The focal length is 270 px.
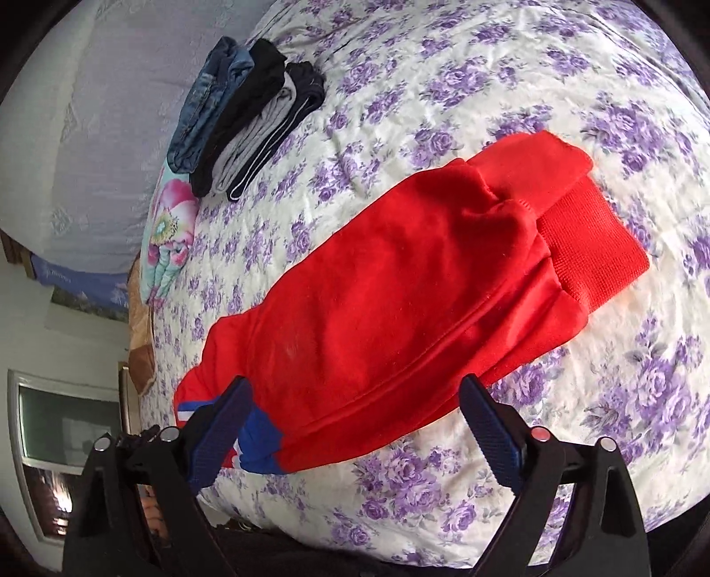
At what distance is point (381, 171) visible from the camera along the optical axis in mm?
221

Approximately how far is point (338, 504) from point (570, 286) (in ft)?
0.719

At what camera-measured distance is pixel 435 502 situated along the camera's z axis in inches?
5.30

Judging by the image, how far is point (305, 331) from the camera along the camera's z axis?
0.222 metres

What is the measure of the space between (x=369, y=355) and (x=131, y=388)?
1.937 m

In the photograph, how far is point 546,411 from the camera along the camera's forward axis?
110 mm

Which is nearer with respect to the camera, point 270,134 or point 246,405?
point 246,405

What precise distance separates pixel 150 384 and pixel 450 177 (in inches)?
42.61

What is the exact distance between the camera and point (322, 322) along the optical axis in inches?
8.23

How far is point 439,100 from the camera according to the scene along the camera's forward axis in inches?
7.45

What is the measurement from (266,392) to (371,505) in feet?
0.482

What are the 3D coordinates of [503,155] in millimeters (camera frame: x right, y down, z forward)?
(81, -81, 118)

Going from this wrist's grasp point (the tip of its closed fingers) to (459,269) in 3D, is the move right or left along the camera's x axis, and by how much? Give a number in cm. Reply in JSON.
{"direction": "right", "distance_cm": 5.5}

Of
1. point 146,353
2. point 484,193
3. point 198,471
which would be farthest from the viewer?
point 146,353

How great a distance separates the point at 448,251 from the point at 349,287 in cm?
7.8

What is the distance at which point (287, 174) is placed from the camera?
324mm

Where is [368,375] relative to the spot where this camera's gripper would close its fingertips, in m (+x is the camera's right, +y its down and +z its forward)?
(0.007, 0.012, 0.050)

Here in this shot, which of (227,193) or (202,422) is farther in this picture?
(227,193)

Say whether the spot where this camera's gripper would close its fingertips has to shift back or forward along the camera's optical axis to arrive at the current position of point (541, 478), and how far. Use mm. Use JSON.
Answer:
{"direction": "back", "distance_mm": 82}

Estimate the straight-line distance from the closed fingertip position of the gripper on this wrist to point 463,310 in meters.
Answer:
0.063

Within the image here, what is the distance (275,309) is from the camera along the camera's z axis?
259 mm

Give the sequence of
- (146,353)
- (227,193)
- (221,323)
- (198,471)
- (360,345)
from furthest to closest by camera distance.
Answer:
(146,353) > (227,193) > (221,323) > (360,345) > (198,471)

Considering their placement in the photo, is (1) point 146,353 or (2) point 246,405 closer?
(2) point 246,405

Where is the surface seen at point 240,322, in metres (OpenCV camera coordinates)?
(-0.147, 0.024, 0.324)

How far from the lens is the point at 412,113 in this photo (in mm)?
209

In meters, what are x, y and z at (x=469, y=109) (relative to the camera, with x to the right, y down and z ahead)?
(0.092, -0.157, 0.167)

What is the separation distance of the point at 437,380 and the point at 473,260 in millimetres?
66
